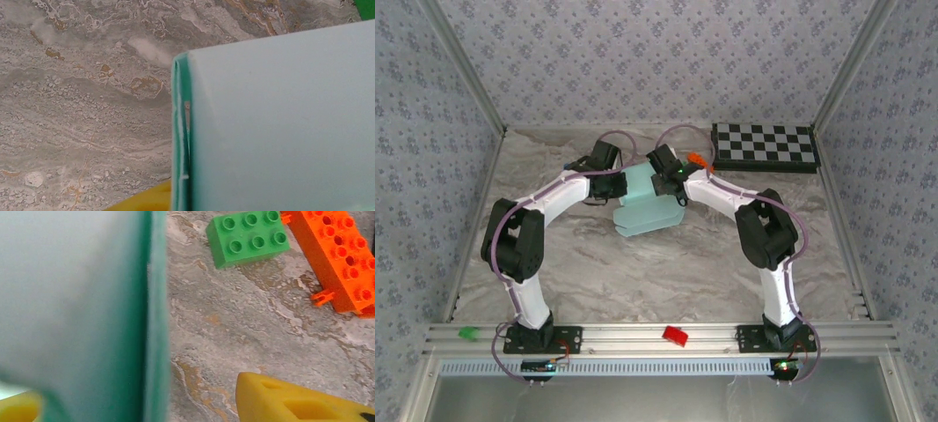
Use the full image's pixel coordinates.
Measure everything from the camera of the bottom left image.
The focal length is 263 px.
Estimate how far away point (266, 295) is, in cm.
18.8
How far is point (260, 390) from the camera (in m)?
0.07
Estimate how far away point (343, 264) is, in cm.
17.8
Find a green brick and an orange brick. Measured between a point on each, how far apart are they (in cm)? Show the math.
Green brick: pixel (251, 237), depth ≈ 17.4 cm
Orange brick: pixel (331, 240), depth ≈ 18.0 cm
Difference across the image ≈ 5.8 cm
Depth difference = 18.0 - 17.4 = 0.6 cm
Distance = sqrt(difference across the image^2 + depth difference^2) = sqrt(5.8^2 + 0.6^2) = 5.8 cm
